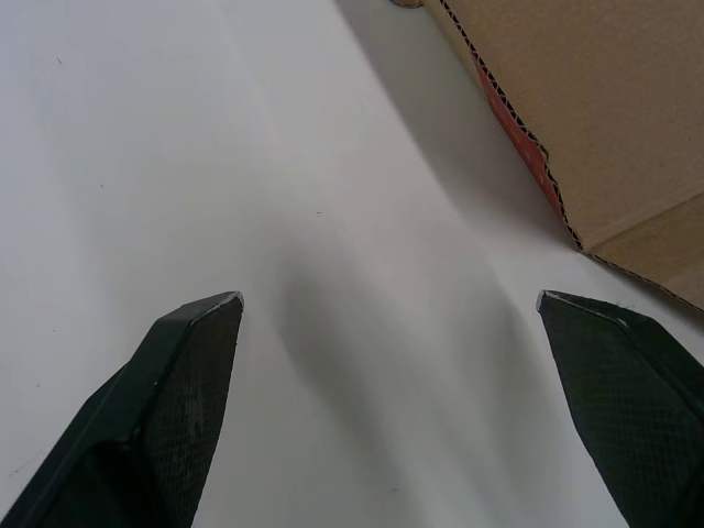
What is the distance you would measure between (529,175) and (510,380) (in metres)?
0.06

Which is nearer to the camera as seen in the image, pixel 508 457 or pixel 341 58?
pixel 508 457

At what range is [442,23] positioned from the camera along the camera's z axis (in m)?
0.14

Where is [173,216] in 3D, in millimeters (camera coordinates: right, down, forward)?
(-54, -15, 128)

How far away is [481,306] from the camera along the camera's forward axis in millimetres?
118

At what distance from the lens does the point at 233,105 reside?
0.14m

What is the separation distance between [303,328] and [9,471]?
85 millimetres

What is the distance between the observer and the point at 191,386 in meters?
0.07

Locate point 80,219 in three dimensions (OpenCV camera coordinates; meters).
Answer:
(-0.083, -0.014, 0.129)

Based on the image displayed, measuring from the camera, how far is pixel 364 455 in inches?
4.30

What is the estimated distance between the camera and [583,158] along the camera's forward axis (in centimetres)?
12.4

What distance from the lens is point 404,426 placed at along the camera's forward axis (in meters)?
0.11

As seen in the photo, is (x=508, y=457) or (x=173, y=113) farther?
(x=173, y=113)

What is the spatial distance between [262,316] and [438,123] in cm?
8.0

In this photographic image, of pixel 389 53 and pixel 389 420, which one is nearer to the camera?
pixel 389 420

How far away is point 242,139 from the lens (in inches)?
5.32

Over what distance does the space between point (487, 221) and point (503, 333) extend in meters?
0.03

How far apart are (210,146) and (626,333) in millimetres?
121

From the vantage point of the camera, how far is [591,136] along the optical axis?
125mm

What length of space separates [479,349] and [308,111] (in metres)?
0.09

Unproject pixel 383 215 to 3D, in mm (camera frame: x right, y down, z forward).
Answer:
(8, -15, 127)
